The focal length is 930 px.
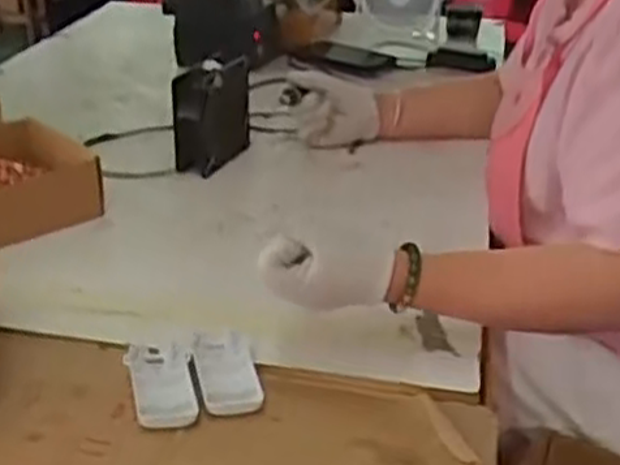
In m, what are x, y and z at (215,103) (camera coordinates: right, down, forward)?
(-0.109, -0.148, 1.060)

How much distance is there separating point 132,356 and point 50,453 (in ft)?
0.34

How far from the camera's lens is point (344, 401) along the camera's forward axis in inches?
28.17

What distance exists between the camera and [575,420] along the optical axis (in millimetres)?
853

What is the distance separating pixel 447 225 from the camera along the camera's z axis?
1.20m

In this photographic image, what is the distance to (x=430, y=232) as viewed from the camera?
1202 mm

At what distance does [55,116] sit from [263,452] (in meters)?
0.78

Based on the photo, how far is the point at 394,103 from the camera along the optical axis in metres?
1.03

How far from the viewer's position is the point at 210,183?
1033 mm

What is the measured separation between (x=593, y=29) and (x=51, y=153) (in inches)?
22.70

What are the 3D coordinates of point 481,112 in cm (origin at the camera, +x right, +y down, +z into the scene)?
(19.4, -13.6, 107.0)

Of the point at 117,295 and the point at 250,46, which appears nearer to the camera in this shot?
the point at 117,295

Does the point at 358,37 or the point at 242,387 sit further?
the point at 358,37

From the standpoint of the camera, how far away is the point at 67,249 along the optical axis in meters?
0.88

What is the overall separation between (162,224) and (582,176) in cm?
42.4

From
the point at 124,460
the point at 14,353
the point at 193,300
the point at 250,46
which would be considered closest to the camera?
the point at 124,460

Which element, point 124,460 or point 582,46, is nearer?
point 124,460

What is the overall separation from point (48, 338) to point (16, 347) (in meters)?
0.03

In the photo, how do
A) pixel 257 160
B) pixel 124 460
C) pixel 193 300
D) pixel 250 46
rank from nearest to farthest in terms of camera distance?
pixel 124 460, pixel 193 300, pixel 257 160, pixel 250 46

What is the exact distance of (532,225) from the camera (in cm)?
88.0

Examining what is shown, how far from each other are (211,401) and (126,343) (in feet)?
0.36

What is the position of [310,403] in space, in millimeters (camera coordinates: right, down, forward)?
(0, 130, 711)

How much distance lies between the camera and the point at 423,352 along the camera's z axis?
2.481 feet
